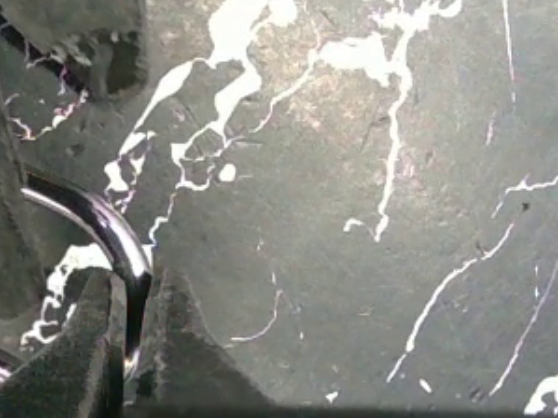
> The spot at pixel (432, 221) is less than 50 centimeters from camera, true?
Yes
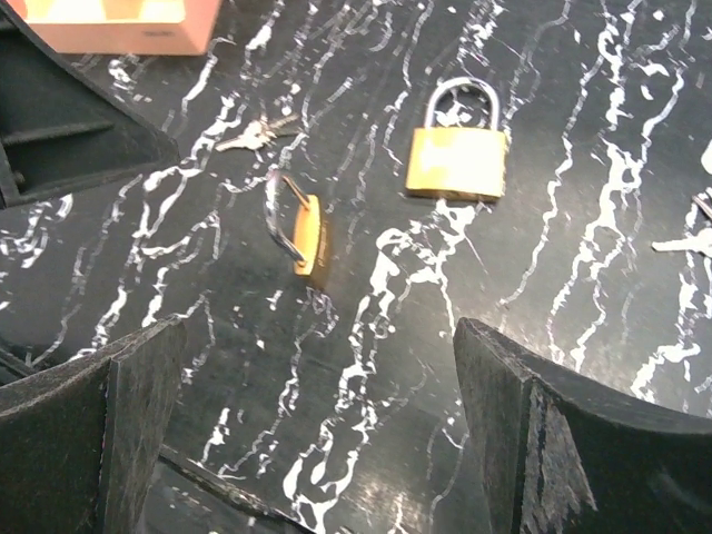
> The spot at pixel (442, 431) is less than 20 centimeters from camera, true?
No
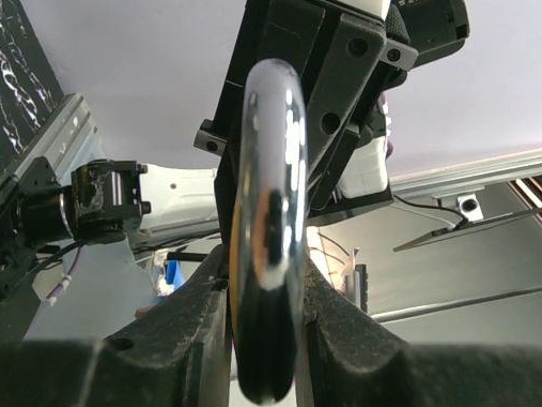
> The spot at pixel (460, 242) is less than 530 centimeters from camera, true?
Yes
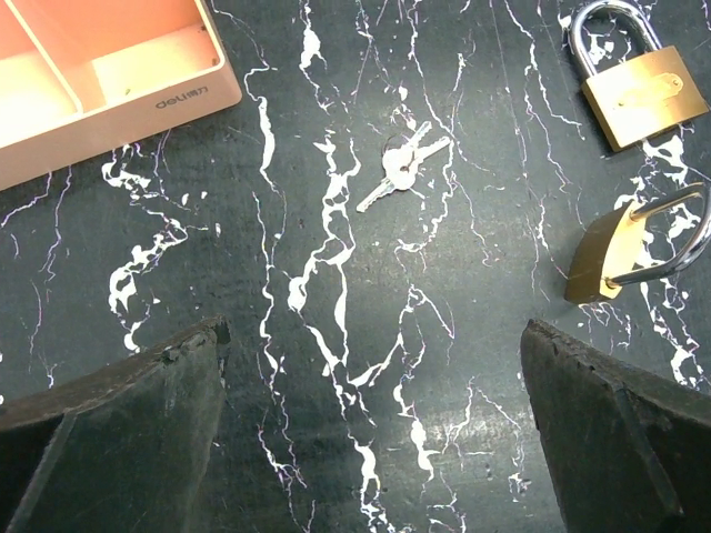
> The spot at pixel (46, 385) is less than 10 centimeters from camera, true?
No
